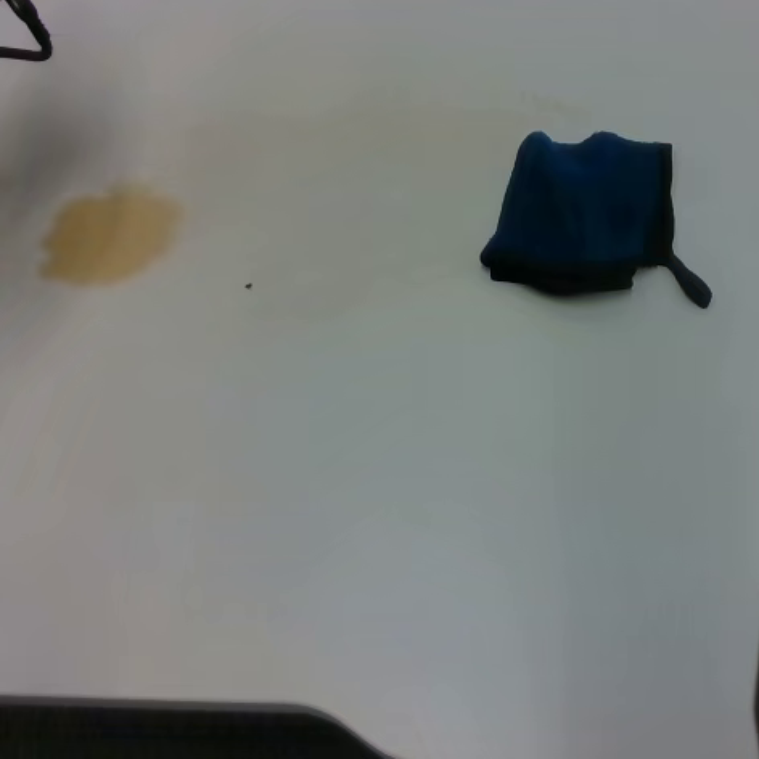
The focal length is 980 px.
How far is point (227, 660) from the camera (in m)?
0.469
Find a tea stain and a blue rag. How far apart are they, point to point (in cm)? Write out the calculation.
Tea stain: at (105, 237), depth ≈ 60.8 cm
Blue rag: at (587, 216), depth ≈ 59.8 cm
Difference across the image ≈ 29.7 cm
Depth difference = 60.8 - 59.8 = 1.0 cm
Straight-line distance = √(difference across the image² + depth difference²) = √(29.7² + 1.0²) = 29.7 cm
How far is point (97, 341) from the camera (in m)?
0.567
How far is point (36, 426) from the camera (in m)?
0.537
